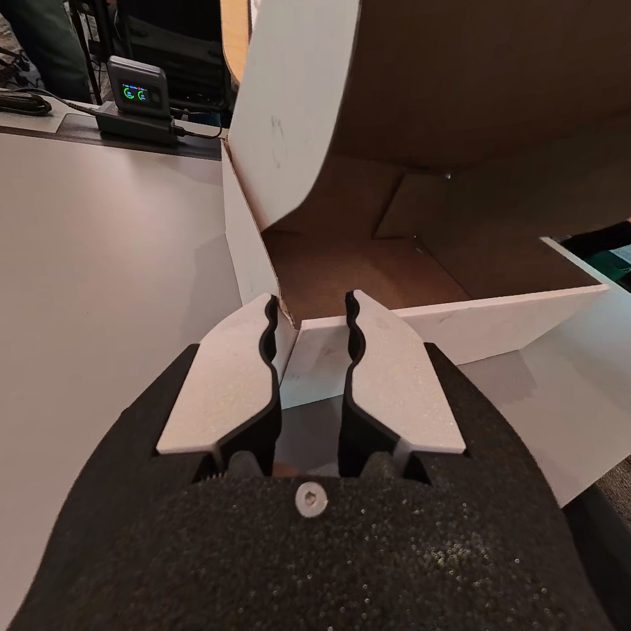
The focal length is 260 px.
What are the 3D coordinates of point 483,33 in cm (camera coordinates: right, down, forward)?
(9.6, -16.1, 15.1)

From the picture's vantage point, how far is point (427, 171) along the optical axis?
33.3 centimetres

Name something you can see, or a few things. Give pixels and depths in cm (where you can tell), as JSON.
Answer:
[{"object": "lit screen", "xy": [138, 92], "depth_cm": 41.1}, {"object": "cardboard box", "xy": [461, 327], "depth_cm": 18.4}, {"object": "dark cable", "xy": [24, 102]}, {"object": "table", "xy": [102, 239], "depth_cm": 26.8}]

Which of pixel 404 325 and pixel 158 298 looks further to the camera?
pixel 158 298

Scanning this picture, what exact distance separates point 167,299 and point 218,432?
0.211 meters

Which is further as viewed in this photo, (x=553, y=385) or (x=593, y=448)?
(x=553, y=385)

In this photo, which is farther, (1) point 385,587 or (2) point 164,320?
(2) point 164,320

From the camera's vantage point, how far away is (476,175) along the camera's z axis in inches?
13.02

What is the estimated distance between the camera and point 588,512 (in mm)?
286

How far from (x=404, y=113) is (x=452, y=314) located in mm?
169

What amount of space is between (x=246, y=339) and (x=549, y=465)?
0.935ft

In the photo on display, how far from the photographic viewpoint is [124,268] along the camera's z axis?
0.252 meters

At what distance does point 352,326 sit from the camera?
102mm

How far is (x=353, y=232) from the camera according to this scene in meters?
0.377

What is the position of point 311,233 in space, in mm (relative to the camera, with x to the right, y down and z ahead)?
(-6, -111, 358)

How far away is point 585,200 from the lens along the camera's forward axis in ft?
0.814

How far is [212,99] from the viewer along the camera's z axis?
1492mm

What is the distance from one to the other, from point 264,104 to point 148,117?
422 mm
